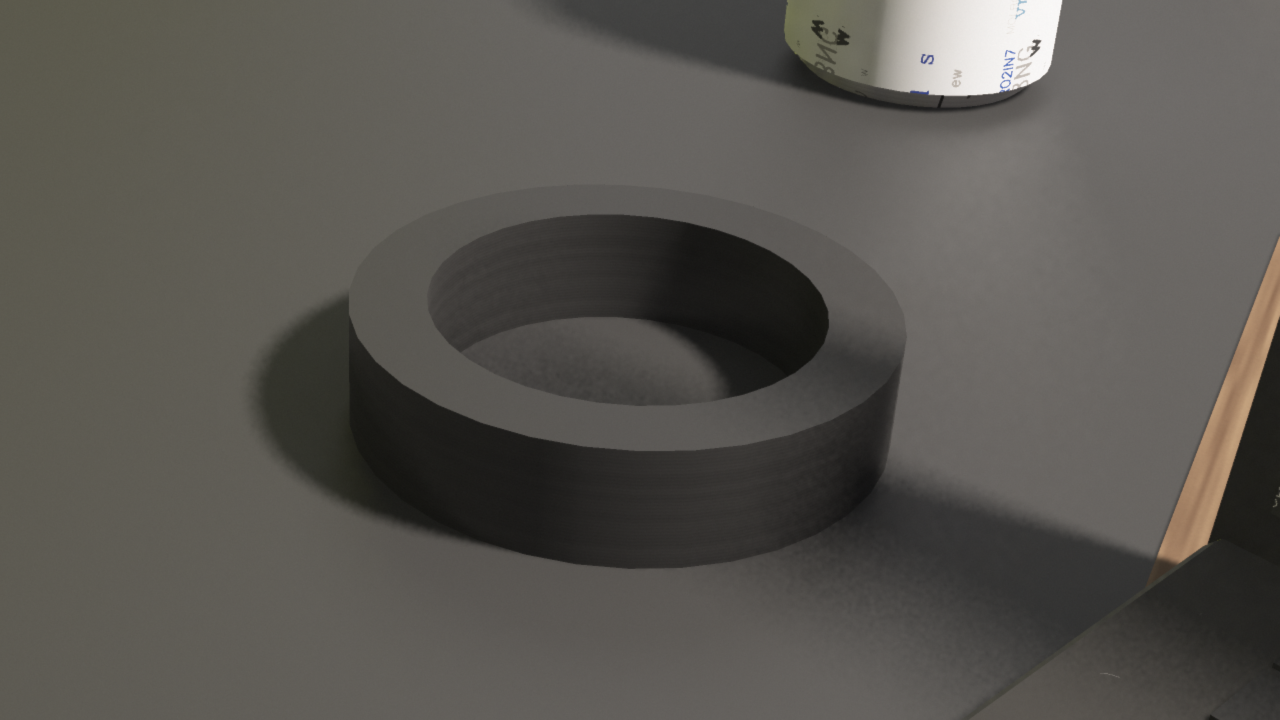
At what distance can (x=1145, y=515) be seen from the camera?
0.368 meters

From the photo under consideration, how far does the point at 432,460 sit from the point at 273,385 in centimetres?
5.6

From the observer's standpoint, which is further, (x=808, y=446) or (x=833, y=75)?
(x=833, y=75)

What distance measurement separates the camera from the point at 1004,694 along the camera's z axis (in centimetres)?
30.0

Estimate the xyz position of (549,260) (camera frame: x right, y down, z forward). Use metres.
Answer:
(-0.019, -0.021, 0.410)

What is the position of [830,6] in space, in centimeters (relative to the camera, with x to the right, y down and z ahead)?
(5.1, -9.4, 52.9)

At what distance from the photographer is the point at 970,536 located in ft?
1.175

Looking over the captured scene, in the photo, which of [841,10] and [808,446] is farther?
[841,10]

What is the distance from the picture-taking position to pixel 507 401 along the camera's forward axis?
13.45 inches

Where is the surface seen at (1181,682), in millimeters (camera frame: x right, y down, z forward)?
(83, 49, 305)

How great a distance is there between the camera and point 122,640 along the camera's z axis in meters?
0.316

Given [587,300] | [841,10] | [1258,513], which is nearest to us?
[1258,513]

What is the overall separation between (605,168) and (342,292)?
9.1 centimetres

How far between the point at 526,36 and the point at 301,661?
28.4 cm

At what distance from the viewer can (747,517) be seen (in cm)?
34.3

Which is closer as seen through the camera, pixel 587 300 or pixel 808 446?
pixel 808 446

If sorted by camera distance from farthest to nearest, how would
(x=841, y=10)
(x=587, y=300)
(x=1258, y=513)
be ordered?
(x=841, y=10)
(x=587, y=300)
(x=1258, y=513)

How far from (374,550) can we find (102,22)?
0.263 m

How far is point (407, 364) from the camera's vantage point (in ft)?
1.149

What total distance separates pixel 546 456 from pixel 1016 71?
0.249 meters

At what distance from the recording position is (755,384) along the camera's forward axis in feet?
1.313

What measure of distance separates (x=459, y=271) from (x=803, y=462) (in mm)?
88

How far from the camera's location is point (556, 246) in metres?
0.409
